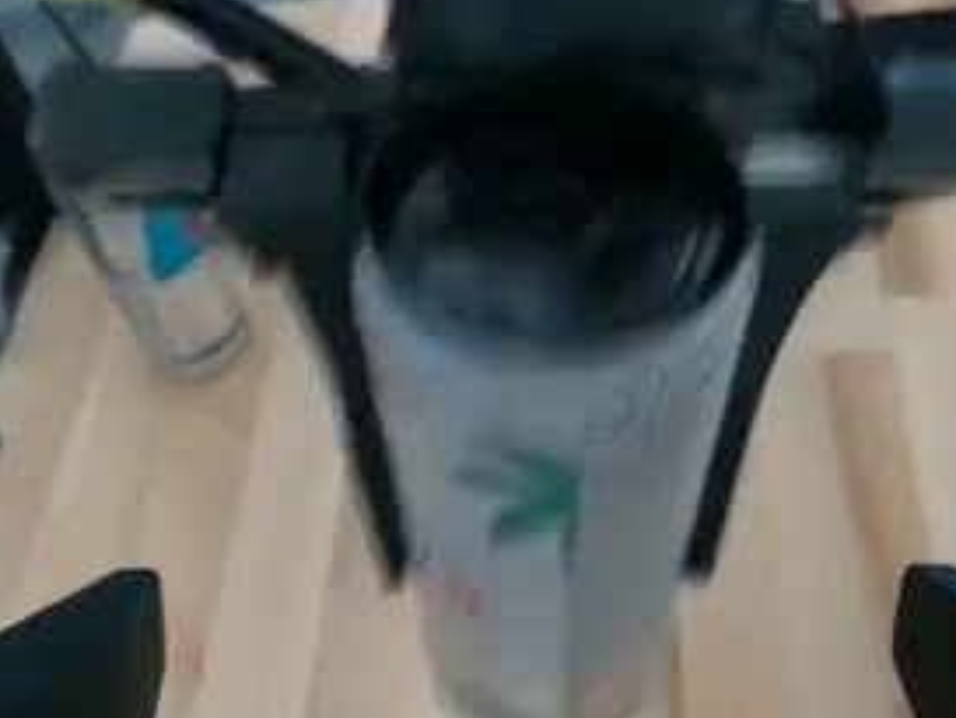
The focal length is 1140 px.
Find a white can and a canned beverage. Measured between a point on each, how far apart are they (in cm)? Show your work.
White can: at (551, 446), depth: about 16.0 cm
Canned beverage: at (551, 306), depth: about 15.2 cm
Gap in the image plane: about 1.9 cm
Depth gap = 16.0 - 15.2 = 0.8 cm
Total distance = sqrt(gap in the image plane^2 + depth gap^2) = sqrt(1.9^2 + 0.8^2) = 2.1 cm
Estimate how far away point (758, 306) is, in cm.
20.9
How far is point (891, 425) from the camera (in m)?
0.450
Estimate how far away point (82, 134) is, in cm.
19.0
